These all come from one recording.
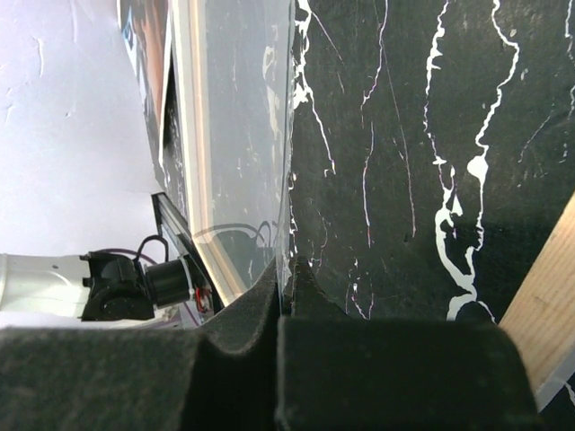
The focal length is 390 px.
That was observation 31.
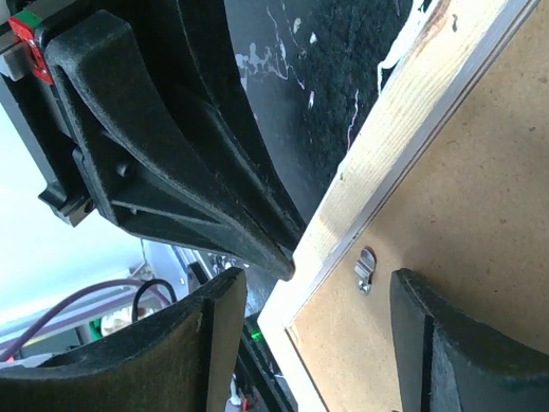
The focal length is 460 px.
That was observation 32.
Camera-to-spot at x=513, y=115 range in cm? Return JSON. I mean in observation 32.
{"result_cm": 9.4}
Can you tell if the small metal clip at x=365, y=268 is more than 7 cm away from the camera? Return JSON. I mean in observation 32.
{"result": true}
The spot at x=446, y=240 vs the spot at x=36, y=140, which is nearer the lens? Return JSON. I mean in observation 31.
{"result": "spot at x=446, y=240"}
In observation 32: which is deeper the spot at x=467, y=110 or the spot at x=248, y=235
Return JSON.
{"result": "spot at x=248, y=235"}
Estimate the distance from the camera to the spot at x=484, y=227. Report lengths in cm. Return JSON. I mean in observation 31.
{"result_cm": 11.5}
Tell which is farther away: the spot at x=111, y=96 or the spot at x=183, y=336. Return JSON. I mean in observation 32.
{"result": "spot at x=111, y=96"}
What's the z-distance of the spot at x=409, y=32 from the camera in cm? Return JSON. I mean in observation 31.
{"result_cm": 12.7}
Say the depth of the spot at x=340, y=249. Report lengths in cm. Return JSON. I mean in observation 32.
{"result_cm": 17.3}
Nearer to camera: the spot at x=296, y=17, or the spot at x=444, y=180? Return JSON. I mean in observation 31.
{"result": "spot at x=444, y=180"}
